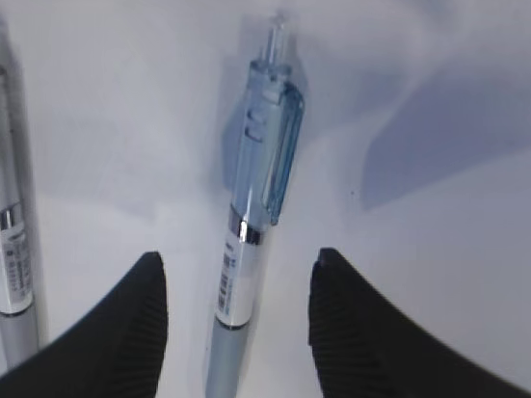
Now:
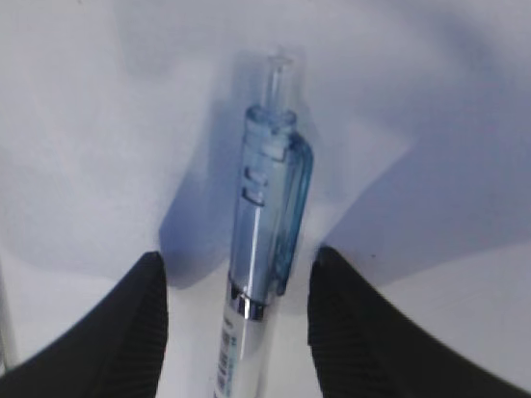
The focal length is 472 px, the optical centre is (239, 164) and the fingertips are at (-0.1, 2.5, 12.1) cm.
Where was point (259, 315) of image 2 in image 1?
[256, 240]
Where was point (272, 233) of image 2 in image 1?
[268, 166]
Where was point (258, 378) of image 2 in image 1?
[254, 297]
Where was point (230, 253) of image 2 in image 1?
[232, 184]
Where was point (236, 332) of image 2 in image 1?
[235, 255]
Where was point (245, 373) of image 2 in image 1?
[242, 293]
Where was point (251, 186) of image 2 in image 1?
[252, 125]
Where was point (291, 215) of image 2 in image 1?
[285, 152]
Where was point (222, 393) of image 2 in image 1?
[221, 312]
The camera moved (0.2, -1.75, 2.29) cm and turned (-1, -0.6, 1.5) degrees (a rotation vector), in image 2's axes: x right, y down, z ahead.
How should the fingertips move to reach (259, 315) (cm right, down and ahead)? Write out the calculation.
In image 1: (256, 240)
Lens distortion: small
With the camera's turn undone = (256, 240) rotated by (1, 0.6, -1.5) degrees = (263, 231)
Shift in y = 231 − 315 = -84 px
Pixels from centre = 231 − 164 = 67 px
Depth = (focal length × move down − pixels from centre × move ahead) / shift = (472 × (-1.75) − 67 × 2.29) / (-84) = (-826 − 153.43) / (-84) = -979.43 / (-84) = 11.7 cm
Right of the camera = (x − centre x) × depth / focal length = (259 − 239) × 11.7 / 472 = 0.5 cm
Down from the camera = (y − centre y) × depth / focal length = (315 − 164) × 11.7 / 472 = 3.7 cm
From the fingertips = (right, down, depth) − fingertips = (0.5, 3.7, 11.7) − (-0.1, 2.5, 12.1) = (0.6, 1.2, -0.4) cm
Between the fingers? yes
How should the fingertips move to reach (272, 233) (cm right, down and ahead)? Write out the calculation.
In image 1: (268, 166)
Lens distortion: small
With the camera's turn undone = (268, 166) rotated by (1, 0.6, -1.5) degrees = (273, 157)
Shift in y = 157 − 233 = -76 px
Pixels from centre = 157 − 164 = -7 px
Depth = (focal length × move down − pixels from centre × move ahead) / shift = (472 × (-1.75) − (-7) × 2.29) / (-76) = (-826 − (-16.03)) / (-76) = -809.97 / (-76) = 10.7 cm
Right of the camera = (x − centre x) × depth / focal length = (272 − 239) × 10.7 / 472 = 0.7 cm
Down from the camera = (y − centre y) × depth / focal length = (233 − 164) × 10.7 / 472 = 1.6 cm
From the fingertips = (right, down, depth) − fingertips = (0.7, 1.6, 10.7) − (-0.1, 2.5, 12.1) = (0.8, -0.9, -1.4) cm
Between the fingers? maybe
